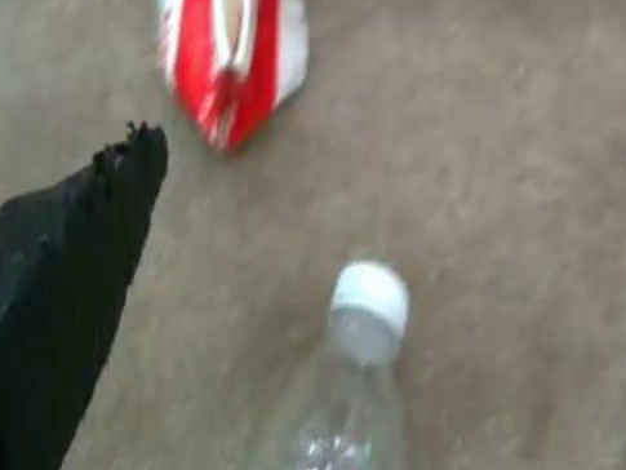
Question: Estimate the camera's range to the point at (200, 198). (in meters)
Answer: 0.316 m from the camera.

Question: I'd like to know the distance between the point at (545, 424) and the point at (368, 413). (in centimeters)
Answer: Just about 8.5 cm.

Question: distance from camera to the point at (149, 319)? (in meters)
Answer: Around 0.291 m.

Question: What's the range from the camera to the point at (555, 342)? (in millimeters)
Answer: Close to 303 mm.

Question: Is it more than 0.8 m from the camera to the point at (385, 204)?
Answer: no

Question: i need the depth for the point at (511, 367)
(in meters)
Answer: The depth is 0.297 m.

